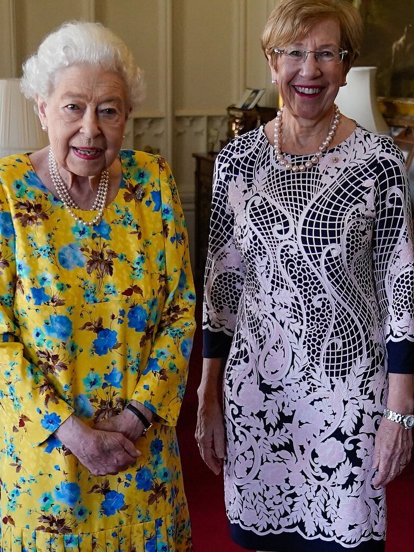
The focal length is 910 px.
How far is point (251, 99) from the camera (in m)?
7.53
